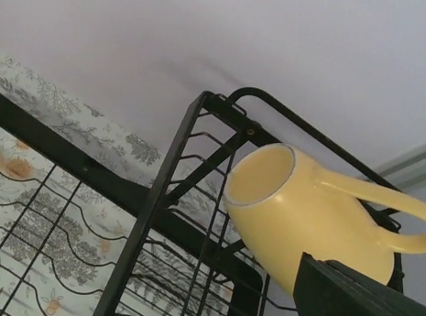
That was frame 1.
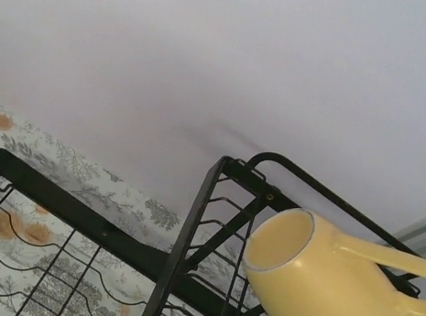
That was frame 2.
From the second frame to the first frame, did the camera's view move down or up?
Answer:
down
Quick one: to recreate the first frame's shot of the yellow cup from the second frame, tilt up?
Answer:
no
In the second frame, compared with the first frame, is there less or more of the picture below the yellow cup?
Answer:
less
